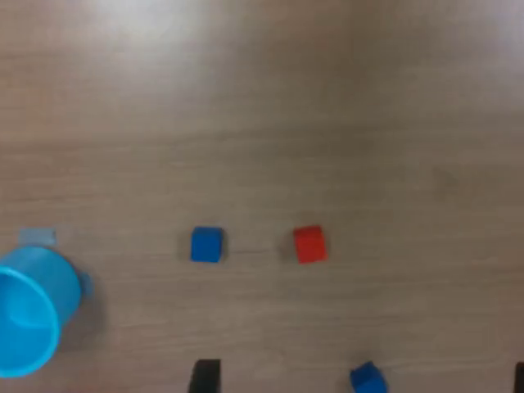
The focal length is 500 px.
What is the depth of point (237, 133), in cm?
44.6
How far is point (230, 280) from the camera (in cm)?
47.9
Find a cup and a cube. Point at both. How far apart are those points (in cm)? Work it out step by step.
Cup: pixel (41, 291), depth ≈ 40.4 cm
Cube: pixel (206, 237), depth ≈ 44.0 cm
Difference in the image plane ≈ 13.4 cm
Depth difference = 44.0 - 40.4 = 3.6 cm
Straight-line distance = sqrt(difference in the image plane^2 + depth difference^2) = sqrt(13.4^2 + 3.6^2) = 13.9 cm
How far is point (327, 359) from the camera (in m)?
0.496
